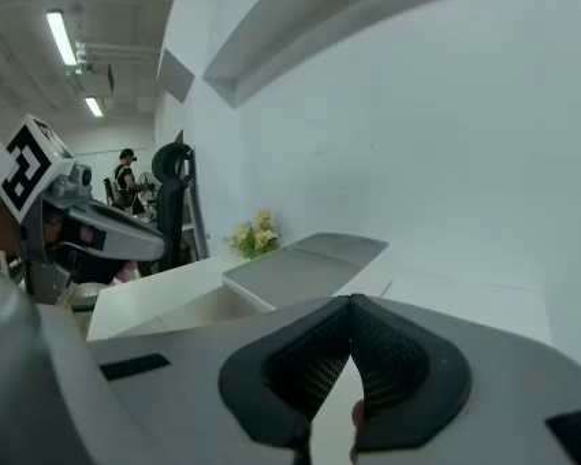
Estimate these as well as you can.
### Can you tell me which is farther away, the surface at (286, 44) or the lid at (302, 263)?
the surface at (286, 44)

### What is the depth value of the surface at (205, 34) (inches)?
27.9 inches

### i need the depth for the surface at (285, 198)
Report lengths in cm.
71.6 centimetres

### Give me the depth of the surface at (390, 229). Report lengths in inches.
16.4 inches

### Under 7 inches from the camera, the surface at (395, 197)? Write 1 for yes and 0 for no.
0

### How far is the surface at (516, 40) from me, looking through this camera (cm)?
10.4 centimetres

